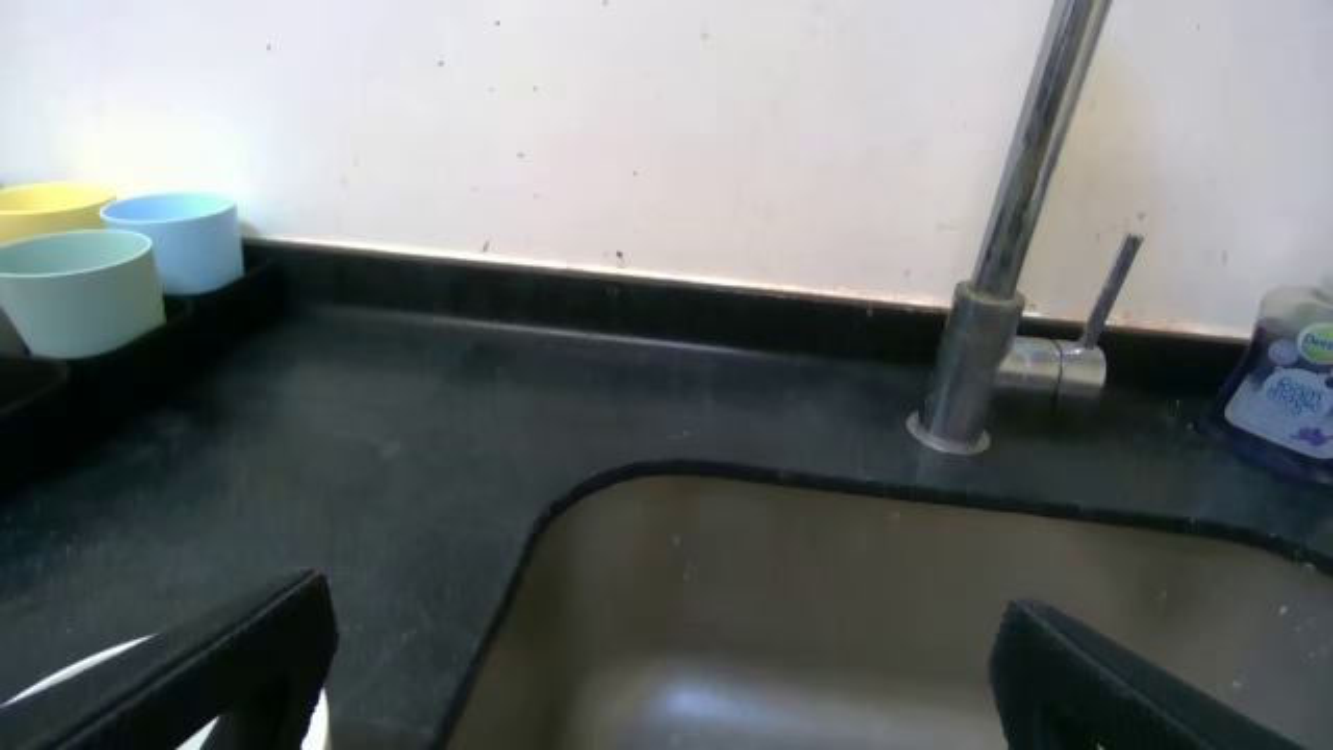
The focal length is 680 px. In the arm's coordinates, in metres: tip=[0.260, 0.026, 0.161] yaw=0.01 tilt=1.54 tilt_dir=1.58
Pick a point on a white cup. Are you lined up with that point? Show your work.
White cup: at (80, 292)
Where the gripper would land if it went straight down: below the image
Offset right in the image ≈ -0.312 m
Offset up in the image ≈ 0.261 m
Image right, in the arm's axes = (cos(yaw), sin(yaw)) = (cos(0.01), sin(0.01)) = (1.000, 0.010)
Image up, in the arm's axes = (-sin(yaw), cos(yaw)) = (-0.010, 1.000)
Move = offset right * image right + offset up * image up = -0.312 * (1.000, 0.010) + 0.261 * (-0.010, 1.000) = (-0.315, 0.258) m
New position = tip + move = (0.260, 0.026) + (-0.315, 0.258) = (-0.055, 0.284) m
Distance to move = sqrt((-0.315)^2 + 0.258^2) = 0.407 m
Lined up (within 0.02 m)? 0.407 >= 0.02, so no
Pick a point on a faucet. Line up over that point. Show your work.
Faucet: at (992, 361)
Where the gripper would land if it went straight down: below the image
Offset right in the image ≈ 0.182 m
Offset up in the image ≈ 0.272 m
Image right, in the arm's axes = (cos(yaw), sin(yaw)) = (cos(0.01), sin(0.01)) = (1.000, 0.010)
Image up, in the arm's axes = (-sin(yaw), cos(yaw)) = (-0.010, 1.000)
Move = offset right * image right + offset up * image up = 0.182 * (1.000, 0.010) + 0.272 * (-0.010, 1.000) = (0.179, 0.274) m
New position = tip + move = (0.260, 0.026) + (0.179, 0.274) = (0.439, 0.300) m
Distance to move = sqrt(0.179^2 + 0.274^2) = 0.327 m
Lined up before moving (within 0.02 m)? 0.327 >= 0.02, so no
